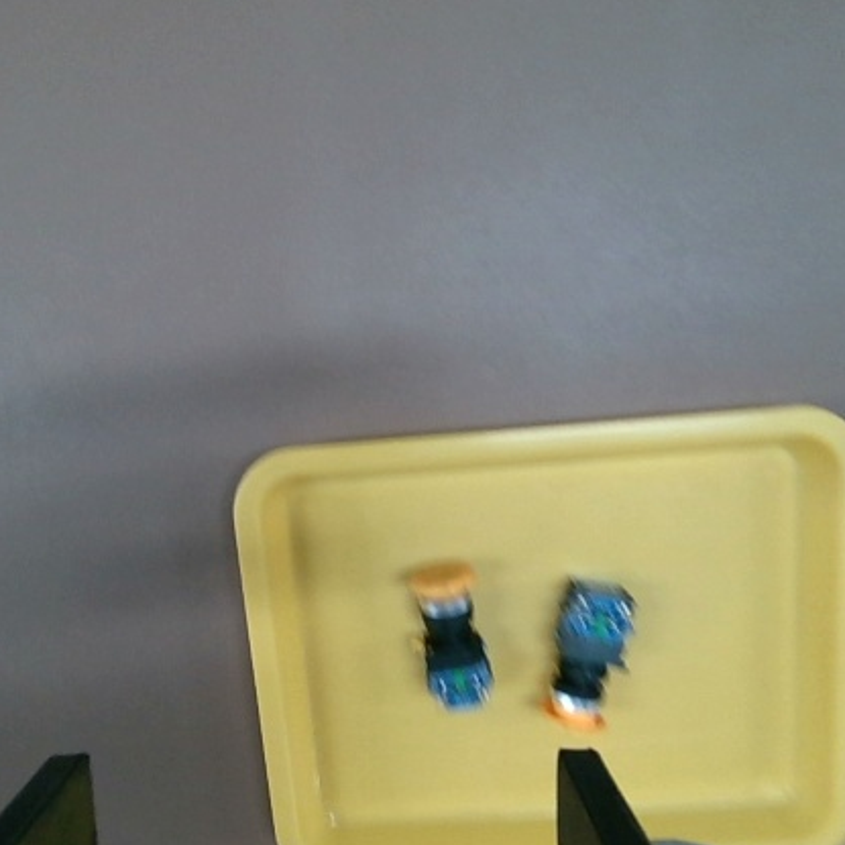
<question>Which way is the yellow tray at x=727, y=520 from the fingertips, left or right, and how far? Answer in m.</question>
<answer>From here, 0.21 meters to the right.</answer>
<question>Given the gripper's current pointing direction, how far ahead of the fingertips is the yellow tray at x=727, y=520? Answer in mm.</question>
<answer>About 274 millimeters, forward only.</answer>
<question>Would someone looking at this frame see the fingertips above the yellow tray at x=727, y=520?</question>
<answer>No.</answer>
